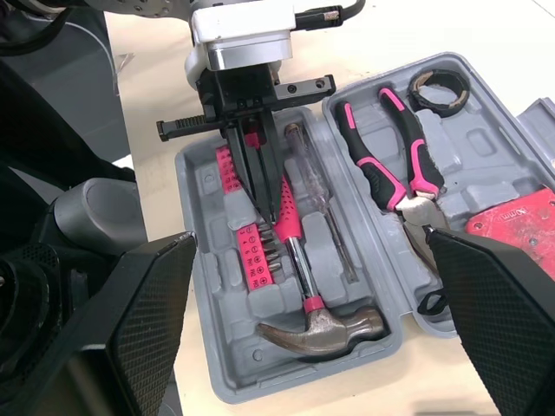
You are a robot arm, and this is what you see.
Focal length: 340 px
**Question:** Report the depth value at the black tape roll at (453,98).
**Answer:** 27.2 centimeters, roughly.

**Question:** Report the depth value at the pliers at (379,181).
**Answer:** 24.2 centimeters, roughly.

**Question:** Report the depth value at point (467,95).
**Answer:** 26.4 centimeters, roughly.

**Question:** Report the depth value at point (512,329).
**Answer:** 6.6 centimeters, roughly.

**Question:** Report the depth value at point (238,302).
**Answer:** 23.1 centimeters, roughly.

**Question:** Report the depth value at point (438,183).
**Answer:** 23.5 centimeters, roughly.

